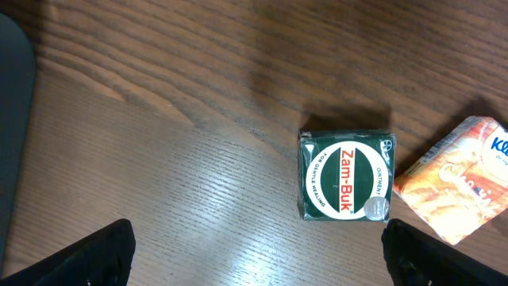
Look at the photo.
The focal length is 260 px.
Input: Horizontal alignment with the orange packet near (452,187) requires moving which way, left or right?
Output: right
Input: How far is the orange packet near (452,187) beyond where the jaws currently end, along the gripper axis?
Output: 6.6 cm
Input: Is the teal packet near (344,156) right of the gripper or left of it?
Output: right
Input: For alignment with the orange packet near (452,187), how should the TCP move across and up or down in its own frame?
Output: 12.9 cm right, then 2.6 cm down
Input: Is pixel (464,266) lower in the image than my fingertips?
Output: yes
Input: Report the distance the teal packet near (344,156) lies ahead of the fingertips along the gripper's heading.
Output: 8.1 cm
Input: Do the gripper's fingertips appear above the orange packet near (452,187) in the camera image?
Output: no
